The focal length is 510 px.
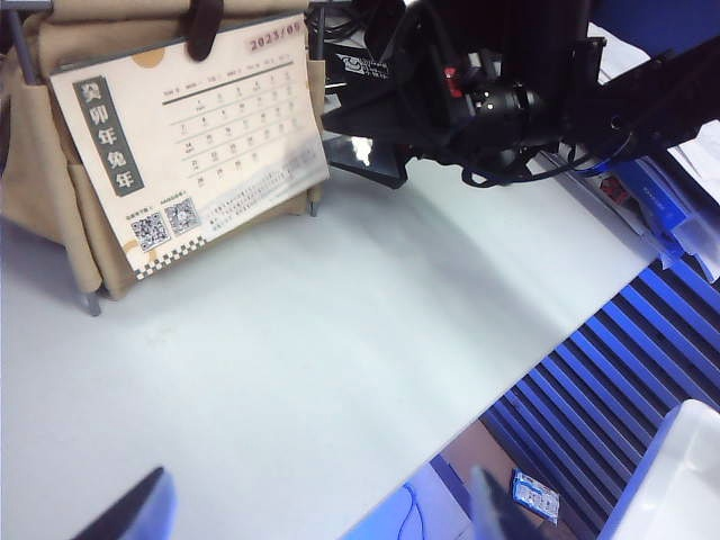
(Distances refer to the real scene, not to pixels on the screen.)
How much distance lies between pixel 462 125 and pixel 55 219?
0.24m

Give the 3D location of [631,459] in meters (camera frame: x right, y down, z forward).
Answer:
(0.544, 0.391, 1.067)

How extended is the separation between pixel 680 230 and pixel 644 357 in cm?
43.9

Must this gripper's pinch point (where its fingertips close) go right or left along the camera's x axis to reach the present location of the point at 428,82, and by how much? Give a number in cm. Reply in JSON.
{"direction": "right", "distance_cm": 4.7}

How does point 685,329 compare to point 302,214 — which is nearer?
point 302,214

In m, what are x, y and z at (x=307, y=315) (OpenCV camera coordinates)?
(-0.044, 0.031, 0.360)

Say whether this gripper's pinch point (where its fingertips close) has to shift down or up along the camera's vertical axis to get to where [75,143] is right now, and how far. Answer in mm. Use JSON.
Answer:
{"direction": "up", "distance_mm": 100}

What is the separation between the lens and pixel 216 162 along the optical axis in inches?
12.57

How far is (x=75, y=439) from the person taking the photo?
25.0cm

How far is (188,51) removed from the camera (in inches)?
10.96

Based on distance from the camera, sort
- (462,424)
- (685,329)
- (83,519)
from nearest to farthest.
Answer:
(83,519) → (462,424) → (685,329)

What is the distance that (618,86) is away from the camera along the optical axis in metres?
0.33

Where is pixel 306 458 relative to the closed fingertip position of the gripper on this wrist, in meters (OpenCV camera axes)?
(-0.027, 0.069, 0.197)

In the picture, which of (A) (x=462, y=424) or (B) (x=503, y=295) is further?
(B) (x=503, y=295)

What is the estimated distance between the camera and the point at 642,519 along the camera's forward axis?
421mm

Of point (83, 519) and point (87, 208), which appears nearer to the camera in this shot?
point (83, 519)

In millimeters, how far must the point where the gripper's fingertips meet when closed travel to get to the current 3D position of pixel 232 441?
204

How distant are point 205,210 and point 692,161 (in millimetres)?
549

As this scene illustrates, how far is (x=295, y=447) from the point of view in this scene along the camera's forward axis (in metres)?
0.29

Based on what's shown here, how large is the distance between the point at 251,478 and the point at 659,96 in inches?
12.86

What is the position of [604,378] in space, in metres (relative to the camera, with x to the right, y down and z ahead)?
(0.485, 0.221, 1.059)

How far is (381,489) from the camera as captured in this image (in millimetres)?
298

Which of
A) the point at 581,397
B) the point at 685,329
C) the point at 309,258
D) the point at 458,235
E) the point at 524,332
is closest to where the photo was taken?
the point at 309,258

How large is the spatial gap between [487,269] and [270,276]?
0.22m

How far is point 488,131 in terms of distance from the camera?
14.02 inches

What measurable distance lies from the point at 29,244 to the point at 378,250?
0.25m

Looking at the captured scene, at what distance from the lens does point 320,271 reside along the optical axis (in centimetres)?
39.3
